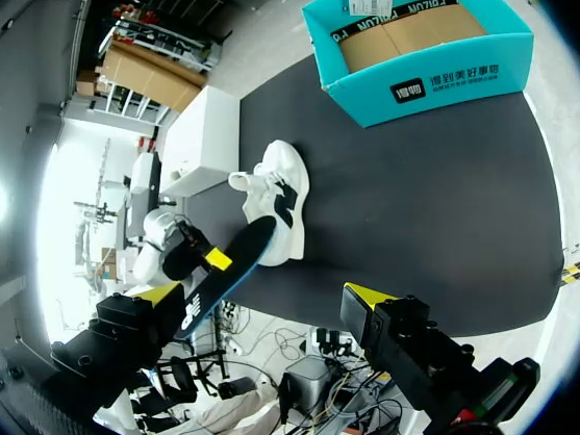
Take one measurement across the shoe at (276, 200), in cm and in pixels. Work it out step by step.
Real size: about 23.2 cm
Edges: (262, 161), (299, 259)
Size in the image = sqrt((299 - 262)^2 + (259 - 161)^2) = 105 px
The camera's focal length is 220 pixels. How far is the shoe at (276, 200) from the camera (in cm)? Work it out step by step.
Depth = focal length * real size / size in the image = 220 * 23.2 / 105 = 48.6 cm
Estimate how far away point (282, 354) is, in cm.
137.7
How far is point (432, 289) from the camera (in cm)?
27.2
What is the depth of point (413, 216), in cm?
31.6
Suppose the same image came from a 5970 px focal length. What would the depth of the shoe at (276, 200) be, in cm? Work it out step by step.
Depth = focal length * real size / size in the image = 5970 * 23.2 / 105 = 1319.1 cm
